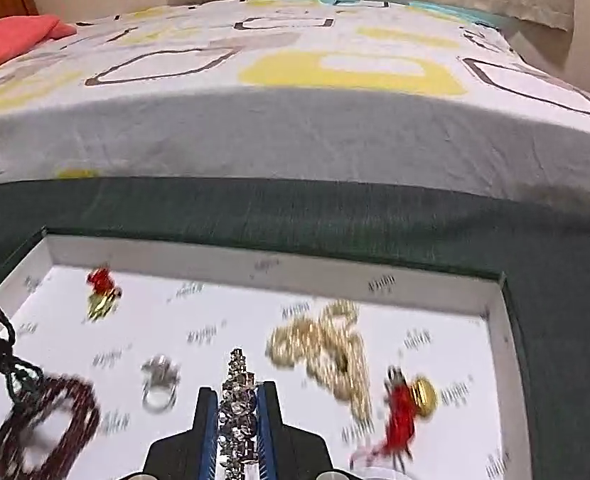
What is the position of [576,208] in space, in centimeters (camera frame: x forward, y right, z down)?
(39.9, 30.4, -4.3)

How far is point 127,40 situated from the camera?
916 millimetres

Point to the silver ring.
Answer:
(158,385)

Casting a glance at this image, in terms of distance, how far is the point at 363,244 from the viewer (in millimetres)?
344

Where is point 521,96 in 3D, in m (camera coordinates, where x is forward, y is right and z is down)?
(0.454, 0.274, -0.177)

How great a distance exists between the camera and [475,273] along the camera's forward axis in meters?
0.25

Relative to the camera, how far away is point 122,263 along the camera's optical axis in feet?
0.96

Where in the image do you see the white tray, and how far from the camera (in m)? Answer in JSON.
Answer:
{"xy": [492, 307], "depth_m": 0.250}

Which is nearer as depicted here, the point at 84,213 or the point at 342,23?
the point at 84,213

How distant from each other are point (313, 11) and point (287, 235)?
1.11 metres

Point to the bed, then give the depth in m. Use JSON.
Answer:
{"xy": [303, 115], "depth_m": 0.426}

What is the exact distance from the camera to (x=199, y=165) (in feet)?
1.50

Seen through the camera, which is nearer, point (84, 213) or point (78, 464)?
point (78, 464)

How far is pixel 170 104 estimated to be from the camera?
1.473 ft

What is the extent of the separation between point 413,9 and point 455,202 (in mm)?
1293

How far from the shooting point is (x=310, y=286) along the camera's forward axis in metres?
0.27

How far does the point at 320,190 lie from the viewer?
1.344ft

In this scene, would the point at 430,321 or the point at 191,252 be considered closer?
the point at 430,321

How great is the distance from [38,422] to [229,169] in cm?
32.1

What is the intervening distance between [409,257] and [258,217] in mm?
131
